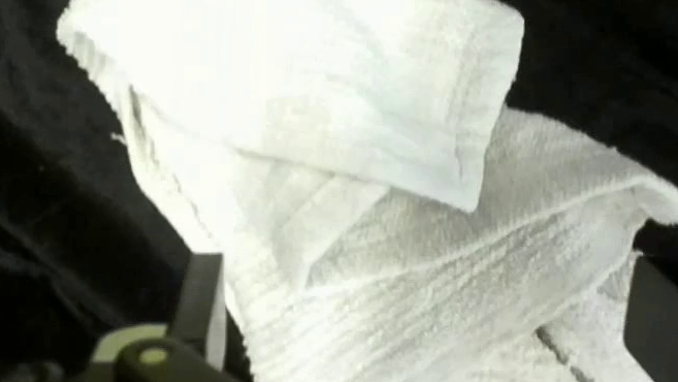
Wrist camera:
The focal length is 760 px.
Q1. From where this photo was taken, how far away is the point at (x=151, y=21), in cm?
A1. 22.1 cm

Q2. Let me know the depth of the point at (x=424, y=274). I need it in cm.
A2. 24.6 cm

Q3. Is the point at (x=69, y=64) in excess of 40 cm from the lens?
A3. No

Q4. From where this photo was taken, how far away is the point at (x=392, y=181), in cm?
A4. 21.9 cm

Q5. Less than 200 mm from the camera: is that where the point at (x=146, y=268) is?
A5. No

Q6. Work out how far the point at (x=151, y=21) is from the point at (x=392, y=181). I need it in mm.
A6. 86 mm

